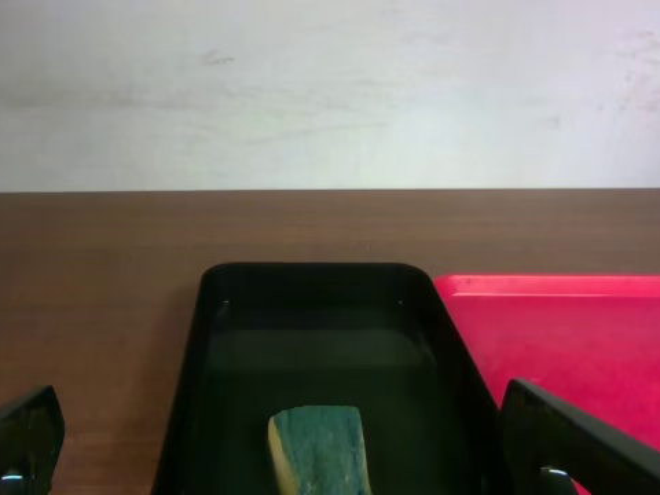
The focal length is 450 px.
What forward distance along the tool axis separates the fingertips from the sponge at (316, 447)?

Around 9.9 centimetres.

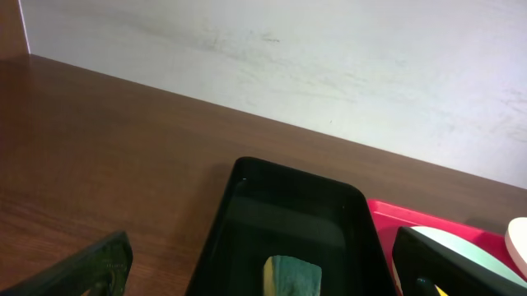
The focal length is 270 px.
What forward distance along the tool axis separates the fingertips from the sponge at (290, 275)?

Around 9.9 centimetres.

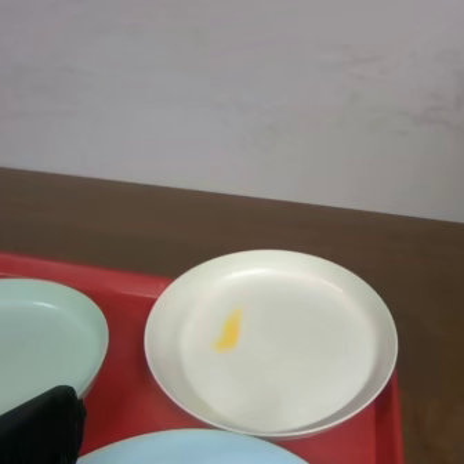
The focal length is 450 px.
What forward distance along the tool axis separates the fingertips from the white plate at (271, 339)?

Around 22.1 centimetres.

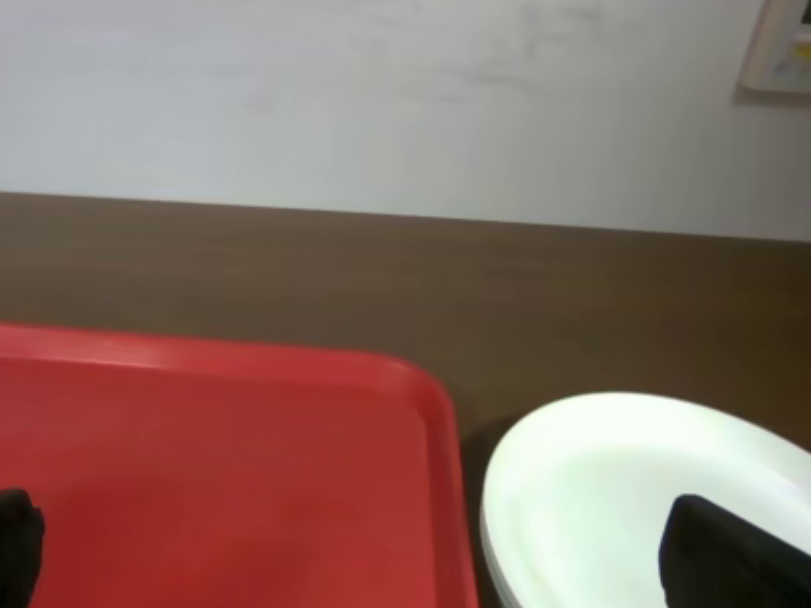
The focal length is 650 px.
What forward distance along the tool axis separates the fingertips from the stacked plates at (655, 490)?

Around 18.2 centimetres.

